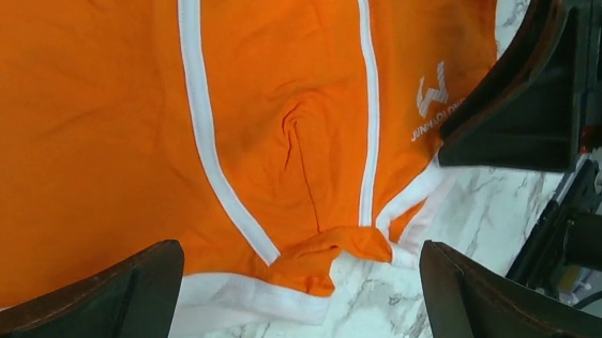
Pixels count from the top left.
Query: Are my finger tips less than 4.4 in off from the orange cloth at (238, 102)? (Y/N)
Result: Y
